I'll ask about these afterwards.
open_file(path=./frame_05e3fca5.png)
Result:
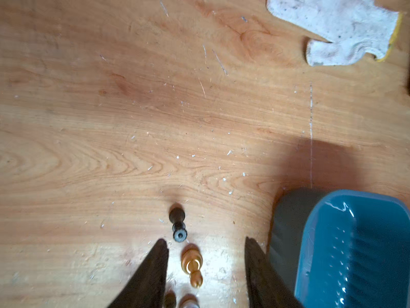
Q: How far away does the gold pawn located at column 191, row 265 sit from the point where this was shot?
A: It's 0.194 m away.
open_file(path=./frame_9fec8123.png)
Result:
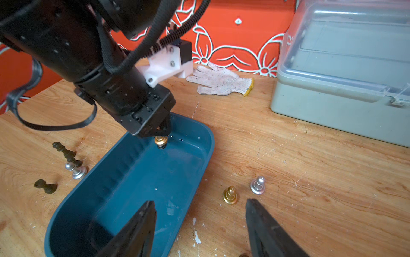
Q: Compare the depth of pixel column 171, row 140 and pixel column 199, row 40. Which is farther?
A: Looks like pixel column 199, row 40.
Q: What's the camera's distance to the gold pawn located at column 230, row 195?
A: Its depth is about 0.240 m.
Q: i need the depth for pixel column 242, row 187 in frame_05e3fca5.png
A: 0.224 m.
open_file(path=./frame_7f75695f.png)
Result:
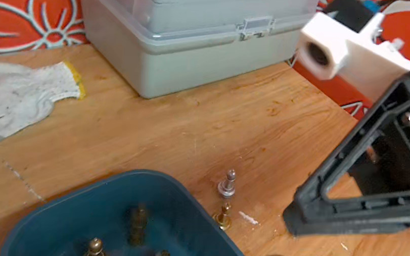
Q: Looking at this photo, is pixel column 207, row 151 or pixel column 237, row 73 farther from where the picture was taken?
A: Pixel column 237, row 73 is the more distant one.
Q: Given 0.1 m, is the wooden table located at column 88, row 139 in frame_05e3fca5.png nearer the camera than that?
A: no
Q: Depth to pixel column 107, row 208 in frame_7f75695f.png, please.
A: Pixel column 107, row 208 in frame_7f75695f.png sits about 0.386 m away.
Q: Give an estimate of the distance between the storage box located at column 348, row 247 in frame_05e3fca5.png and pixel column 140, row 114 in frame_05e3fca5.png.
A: ~0.343 m
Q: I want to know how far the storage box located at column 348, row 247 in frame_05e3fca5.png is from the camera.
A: 0.263 m from the camera.
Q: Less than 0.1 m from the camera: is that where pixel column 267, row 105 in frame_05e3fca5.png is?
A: no
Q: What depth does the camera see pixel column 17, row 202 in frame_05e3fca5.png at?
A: Depth: 0.168 m.
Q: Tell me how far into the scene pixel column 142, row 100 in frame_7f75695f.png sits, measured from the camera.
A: Approximately 0.571 m.
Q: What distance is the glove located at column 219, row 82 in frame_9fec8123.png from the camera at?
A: It's 0.467 m away.
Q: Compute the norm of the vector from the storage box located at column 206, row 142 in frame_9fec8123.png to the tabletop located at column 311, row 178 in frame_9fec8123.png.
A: Estimated: 0.206 m.
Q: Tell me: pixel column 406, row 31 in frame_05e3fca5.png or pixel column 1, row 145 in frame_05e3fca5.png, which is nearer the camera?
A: pixel column 1, row 145 in frame_05e3fca5.png
